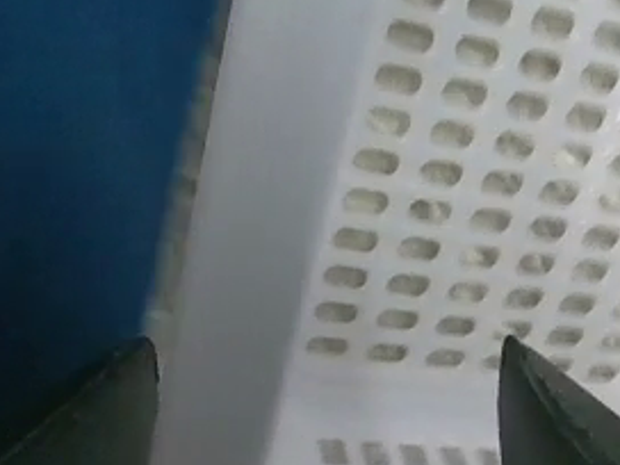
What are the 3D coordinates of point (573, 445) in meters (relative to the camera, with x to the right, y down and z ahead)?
(0.028, 0.023, 0.095)

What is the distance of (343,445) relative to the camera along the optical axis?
0.224 meters

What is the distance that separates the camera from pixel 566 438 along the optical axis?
0.316 feet

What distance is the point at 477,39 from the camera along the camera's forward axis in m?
0.201

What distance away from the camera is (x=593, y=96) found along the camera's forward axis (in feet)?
0.698

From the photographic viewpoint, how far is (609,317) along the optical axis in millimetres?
240

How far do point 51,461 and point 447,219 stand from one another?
13.7 centimetres

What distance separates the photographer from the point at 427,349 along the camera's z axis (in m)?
0.230

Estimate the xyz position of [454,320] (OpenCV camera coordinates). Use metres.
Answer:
(0.037, 0.023, 0.229)

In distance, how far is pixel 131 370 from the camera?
131 mm

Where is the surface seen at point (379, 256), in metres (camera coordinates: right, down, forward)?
(0.017, 0.006, 0.217)

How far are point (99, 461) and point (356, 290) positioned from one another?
11.2 centimetres

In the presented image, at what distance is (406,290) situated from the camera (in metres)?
0.222

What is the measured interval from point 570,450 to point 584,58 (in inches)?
5.39

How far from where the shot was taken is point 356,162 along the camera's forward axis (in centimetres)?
20.6

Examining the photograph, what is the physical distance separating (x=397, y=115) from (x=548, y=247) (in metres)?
0.056
